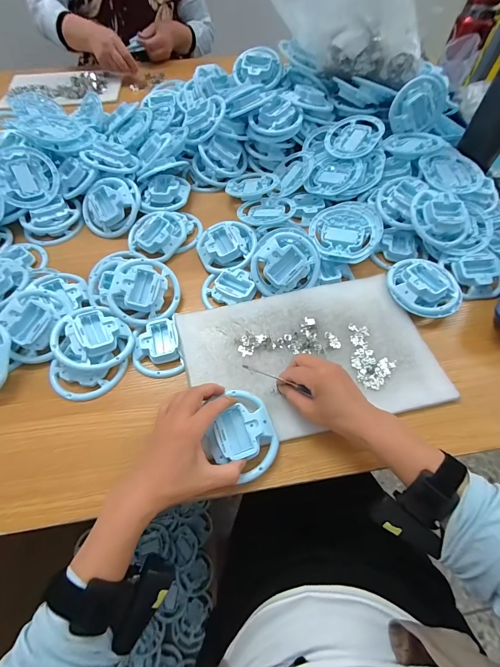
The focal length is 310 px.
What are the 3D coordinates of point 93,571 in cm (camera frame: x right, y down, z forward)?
(-13.1, 19.9, 25.8)

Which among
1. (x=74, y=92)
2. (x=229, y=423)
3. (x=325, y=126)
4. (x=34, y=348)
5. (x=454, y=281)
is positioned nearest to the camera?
(x=229, y=423)

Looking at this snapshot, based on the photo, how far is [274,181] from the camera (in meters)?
0.609

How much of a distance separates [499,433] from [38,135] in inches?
33.91

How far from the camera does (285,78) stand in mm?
682

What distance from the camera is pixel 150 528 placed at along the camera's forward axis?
902 millimetres

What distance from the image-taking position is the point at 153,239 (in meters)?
0.523

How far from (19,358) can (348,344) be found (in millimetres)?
456

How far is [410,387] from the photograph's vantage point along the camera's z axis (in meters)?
0.412

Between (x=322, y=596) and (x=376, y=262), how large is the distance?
1.545ft

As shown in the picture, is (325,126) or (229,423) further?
(325,126)

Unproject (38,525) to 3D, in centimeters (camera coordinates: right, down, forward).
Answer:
(-23.0, 20.9, 33.6)

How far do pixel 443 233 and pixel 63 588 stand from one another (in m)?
0.634

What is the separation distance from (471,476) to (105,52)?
1152mm

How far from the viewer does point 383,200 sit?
53.2cm

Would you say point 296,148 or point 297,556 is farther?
point 296,148

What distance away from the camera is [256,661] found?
309mm

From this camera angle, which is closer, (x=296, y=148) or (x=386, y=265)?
(x=386, y=265)

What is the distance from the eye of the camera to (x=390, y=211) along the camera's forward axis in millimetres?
529

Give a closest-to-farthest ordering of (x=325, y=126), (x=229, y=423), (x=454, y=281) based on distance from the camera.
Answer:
1. (x=229, y=423)
2. (x=454, y=281)
3. (x=325, y=126)

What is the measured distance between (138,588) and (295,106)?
753 mm

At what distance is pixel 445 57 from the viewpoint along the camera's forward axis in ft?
2.145

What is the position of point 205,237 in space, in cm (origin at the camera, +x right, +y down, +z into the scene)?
(-7.5, -16.1, 52.4)
